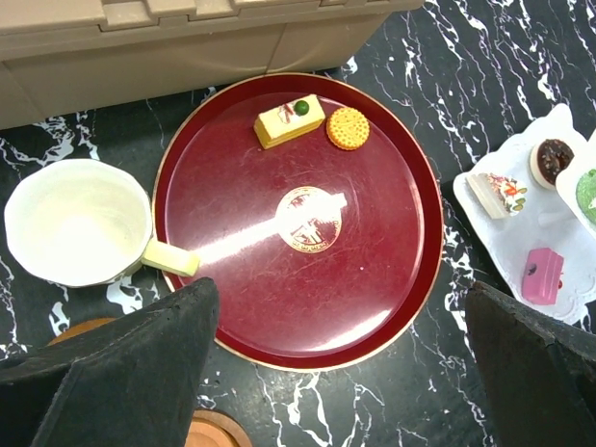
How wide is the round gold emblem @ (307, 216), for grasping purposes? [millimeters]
Approx. 69 millimeters.
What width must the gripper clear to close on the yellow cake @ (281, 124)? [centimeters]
Approx. 3.4 centimeters.
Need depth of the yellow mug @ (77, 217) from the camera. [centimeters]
Approx. 26.5 centimeters.
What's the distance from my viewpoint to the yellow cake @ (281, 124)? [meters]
Approx. 0.405 meters.
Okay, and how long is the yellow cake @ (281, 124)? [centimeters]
Approx. 7.1 centimeters.
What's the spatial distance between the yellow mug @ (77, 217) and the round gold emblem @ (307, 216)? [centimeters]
Approx. 21.8 centimeters.
